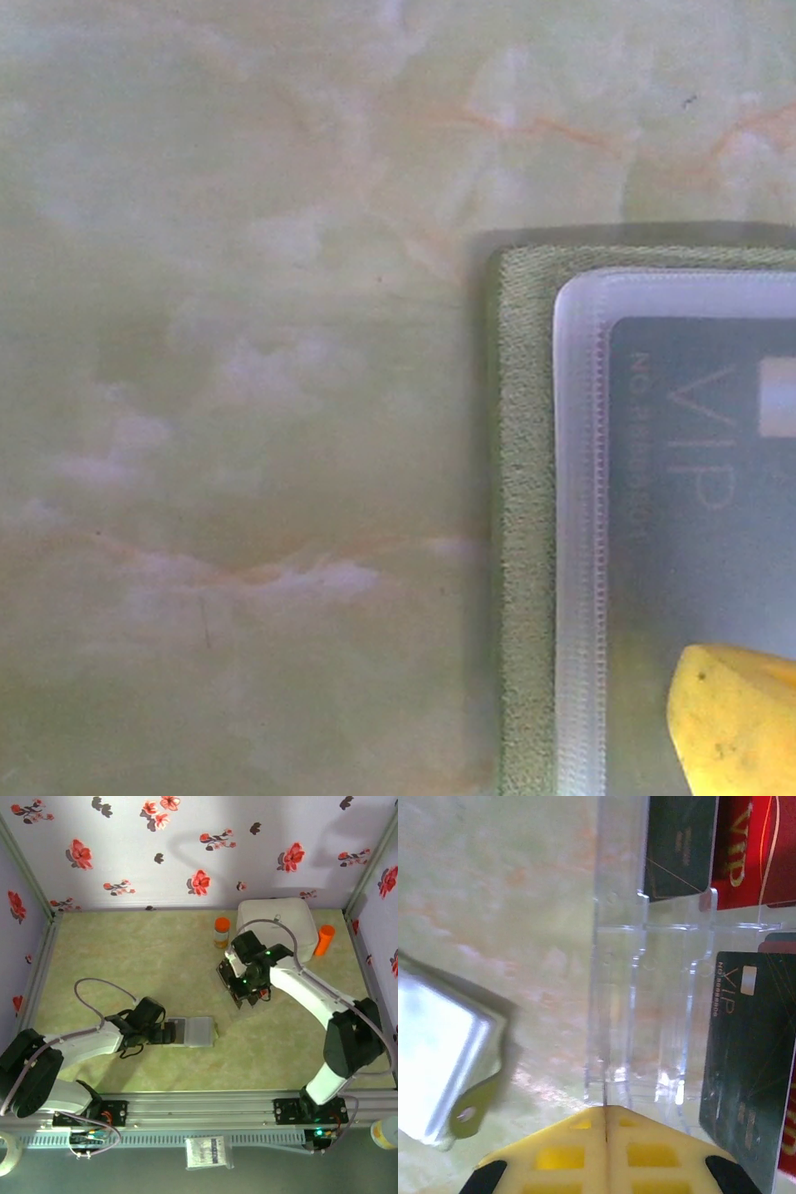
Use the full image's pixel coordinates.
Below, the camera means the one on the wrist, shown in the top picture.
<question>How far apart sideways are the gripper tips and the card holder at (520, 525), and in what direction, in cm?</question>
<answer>right 2.9 cm</answer>
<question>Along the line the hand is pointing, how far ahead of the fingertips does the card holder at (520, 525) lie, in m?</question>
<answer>about 0.013 m</answer>
